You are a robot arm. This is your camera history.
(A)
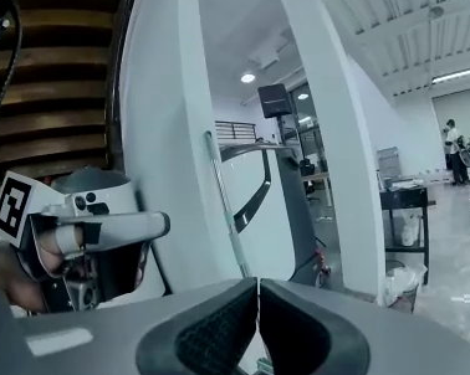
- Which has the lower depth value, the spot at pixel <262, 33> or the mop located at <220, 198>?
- The mop located at <220, 198> is closest.
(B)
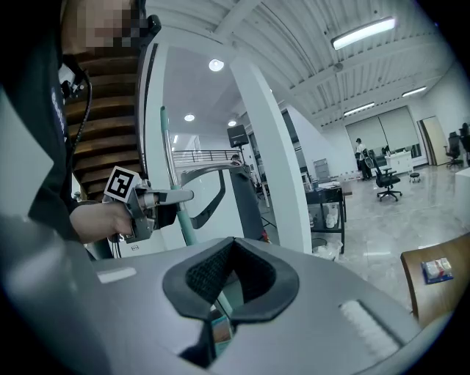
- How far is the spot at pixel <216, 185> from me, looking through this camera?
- 0.90 m, roughly.
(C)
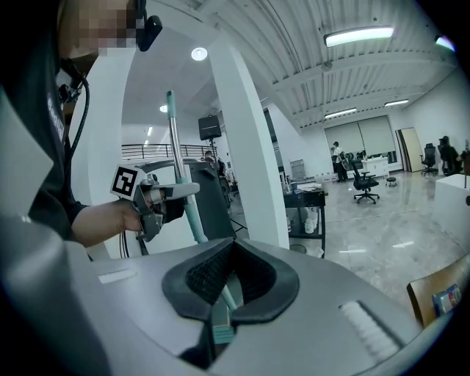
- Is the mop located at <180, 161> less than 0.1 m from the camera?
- No
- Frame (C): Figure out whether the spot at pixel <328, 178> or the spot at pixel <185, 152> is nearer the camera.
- It looks like the spot at pixel <328, 178> is nearer.
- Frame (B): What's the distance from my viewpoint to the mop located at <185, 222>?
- 0.24 m, roughly.
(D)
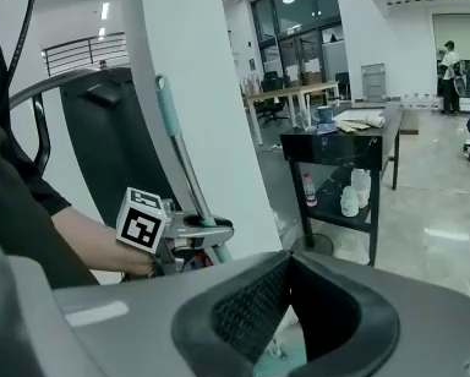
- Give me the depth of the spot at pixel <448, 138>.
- Looks like 1.53 m.
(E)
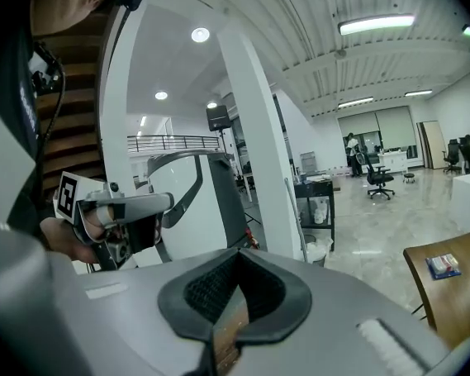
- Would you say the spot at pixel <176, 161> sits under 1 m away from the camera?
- Yes
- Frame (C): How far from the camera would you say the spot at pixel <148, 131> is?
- Looks like 4.89 m.
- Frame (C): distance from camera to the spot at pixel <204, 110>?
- It's 5.83 m away.
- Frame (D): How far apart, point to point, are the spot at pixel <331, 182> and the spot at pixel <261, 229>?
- Roughly 0.88 m in a straight line.
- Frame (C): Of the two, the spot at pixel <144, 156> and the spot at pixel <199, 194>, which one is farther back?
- The spot at pixel <144, 156>.
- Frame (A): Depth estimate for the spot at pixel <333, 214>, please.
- 3.07 m, roughly.
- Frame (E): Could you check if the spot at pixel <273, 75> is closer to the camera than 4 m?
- Yes
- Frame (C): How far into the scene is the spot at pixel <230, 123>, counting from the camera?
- I'd say 0.73 m.
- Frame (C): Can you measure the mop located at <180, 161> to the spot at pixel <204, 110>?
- My estimate is 7.30 m.
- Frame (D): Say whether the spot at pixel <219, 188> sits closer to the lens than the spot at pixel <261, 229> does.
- Yes
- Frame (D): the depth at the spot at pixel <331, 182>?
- About 1.24 m.
